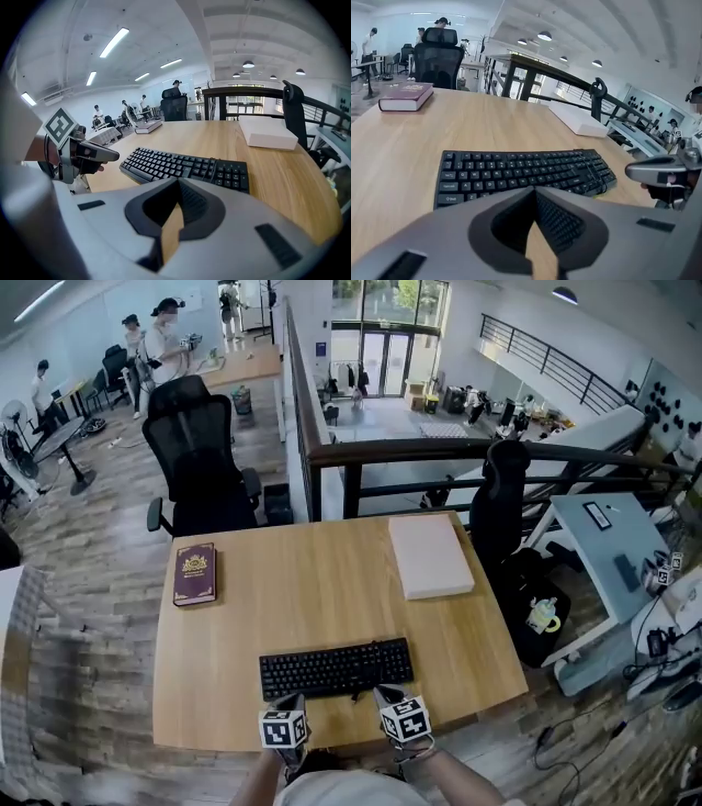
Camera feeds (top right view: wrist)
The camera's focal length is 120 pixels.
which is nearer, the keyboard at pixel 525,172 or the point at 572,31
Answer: keyboard at pixel 525,172
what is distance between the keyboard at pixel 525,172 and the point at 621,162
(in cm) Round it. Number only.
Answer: 46
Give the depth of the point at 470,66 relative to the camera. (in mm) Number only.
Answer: 1719
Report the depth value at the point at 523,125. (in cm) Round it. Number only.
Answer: 44
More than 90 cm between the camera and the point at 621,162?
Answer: no
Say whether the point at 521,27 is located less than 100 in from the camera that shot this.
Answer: no
